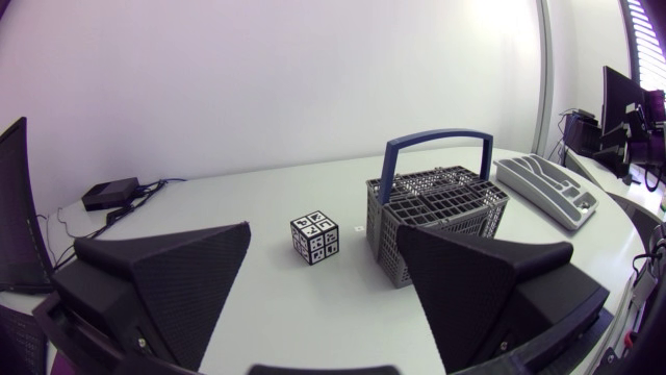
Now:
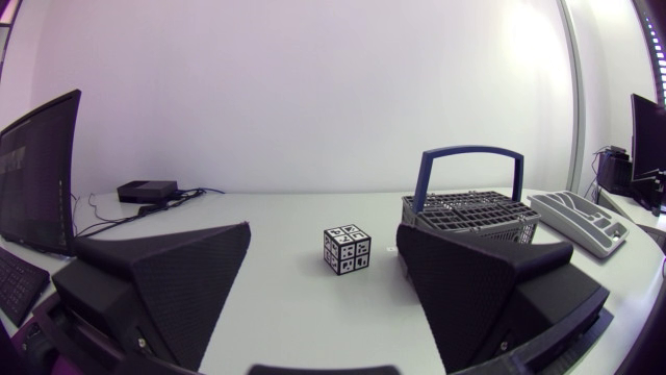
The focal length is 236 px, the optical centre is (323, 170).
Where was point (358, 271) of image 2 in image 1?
[329, 258]
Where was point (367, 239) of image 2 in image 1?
[335, 227]
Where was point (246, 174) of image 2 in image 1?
[204, 158]
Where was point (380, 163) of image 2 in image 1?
[339, 131]
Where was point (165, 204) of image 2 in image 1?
[131, 205]
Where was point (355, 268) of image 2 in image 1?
[326, 255]
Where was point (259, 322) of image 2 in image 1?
[246, 327]
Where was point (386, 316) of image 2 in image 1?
[362, 304]
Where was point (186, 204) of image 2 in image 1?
[151, 200]
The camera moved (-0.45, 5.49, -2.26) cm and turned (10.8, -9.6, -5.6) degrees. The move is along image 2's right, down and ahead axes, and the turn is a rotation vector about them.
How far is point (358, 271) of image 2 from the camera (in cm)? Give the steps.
Same point in image 1: (329, 258)
Lens distortion: too large to triangulate
Depth by eye ≈ 37.3 cm
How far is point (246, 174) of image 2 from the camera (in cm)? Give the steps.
Same point in image 1: (204, 158)
Lens distortion: too large to triangulate
Depth by eye ≈ 80.0 cm
